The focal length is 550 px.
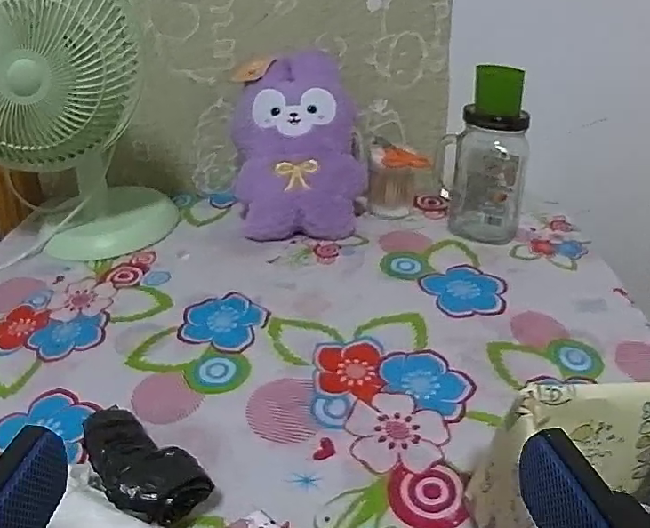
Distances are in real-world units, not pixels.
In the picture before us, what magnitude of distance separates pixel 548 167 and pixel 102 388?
60.6 centimetres

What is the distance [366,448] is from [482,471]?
0.291ft

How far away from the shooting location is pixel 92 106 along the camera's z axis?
45.1cm

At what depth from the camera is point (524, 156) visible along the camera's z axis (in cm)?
54.5

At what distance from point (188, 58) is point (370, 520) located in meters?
0.565

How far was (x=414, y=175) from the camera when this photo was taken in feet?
2.245

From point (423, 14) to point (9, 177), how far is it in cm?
58.0

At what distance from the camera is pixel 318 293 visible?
1.622 ft

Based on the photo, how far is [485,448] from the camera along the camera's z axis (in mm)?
331

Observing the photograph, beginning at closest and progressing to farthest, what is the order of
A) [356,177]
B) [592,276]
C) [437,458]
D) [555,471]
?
1. [555,471]
2. [437,458]
3. [592,276]
4. [356,177]

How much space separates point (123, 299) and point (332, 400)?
23.3 cm

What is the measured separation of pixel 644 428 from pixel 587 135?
0.537 meters

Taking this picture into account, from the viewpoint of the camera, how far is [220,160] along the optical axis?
698mm

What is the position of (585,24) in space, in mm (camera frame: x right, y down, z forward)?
(337, -306, 598)

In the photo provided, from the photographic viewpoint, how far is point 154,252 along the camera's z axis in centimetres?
56.6

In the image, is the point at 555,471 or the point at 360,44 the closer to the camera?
the point at 555,471

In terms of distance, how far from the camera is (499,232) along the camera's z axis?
22.54 inches

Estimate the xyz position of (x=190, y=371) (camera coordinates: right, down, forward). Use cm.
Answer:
(-10.1, 8.1, 39.9)

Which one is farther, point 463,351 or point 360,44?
point 360,44

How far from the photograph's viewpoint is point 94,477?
281 mm

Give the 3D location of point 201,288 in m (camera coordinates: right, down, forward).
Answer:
(-0.116, 0.023, 0.505)

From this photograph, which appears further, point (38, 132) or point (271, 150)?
point (271, 150)

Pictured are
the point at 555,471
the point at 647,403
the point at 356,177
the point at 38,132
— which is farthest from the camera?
the point at 356,177
